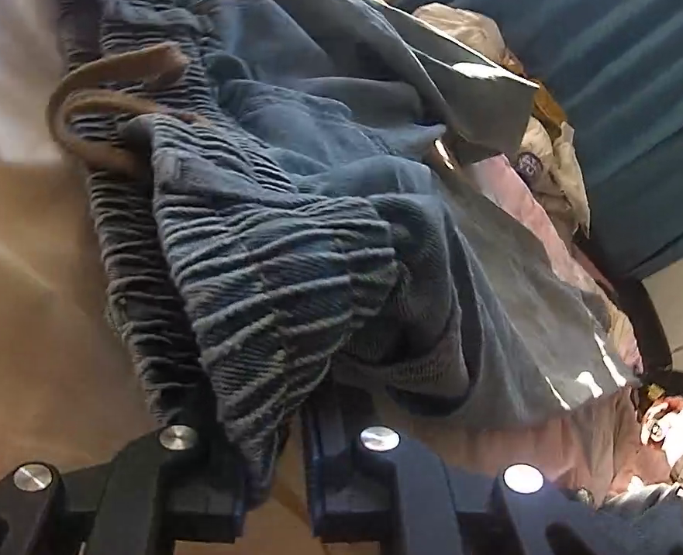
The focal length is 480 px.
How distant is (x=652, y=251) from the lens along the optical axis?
1.93 m

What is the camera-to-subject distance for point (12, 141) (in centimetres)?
14.4

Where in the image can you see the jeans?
[288, 129]

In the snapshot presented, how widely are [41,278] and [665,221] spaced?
2.34 m

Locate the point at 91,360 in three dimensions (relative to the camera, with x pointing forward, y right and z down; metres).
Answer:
(0.142, -0.082, 0.030)

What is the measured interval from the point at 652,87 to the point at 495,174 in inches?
55.53

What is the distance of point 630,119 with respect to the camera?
1.61m

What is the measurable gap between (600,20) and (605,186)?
70.3cm

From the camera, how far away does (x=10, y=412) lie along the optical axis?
11.4 cm

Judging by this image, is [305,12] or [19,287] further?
[305,12]

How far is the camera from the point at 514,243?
545 mm

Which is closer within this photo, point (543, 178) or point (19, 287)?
point (19, 287)

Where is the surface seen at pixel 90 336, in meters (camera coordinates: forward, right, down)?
(0.144, -0.084, 0.022)

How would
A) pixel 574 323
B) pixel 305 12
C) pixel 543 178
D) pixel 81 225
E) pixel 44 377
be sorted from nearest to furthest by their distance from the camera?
pixel 44 377
pixel 81 225
pixel 305 12
pixel 574 323
pixel 543 178

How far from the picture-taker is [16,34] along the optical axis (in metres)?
0.16

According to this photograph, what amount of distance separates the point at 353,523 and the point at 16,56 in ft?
0.71

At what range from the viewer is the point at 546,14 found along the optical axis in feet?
4.72

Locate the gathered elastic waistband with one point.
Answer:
(272, 285)

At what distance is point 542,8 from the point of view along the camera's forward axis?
142.7 centimetres
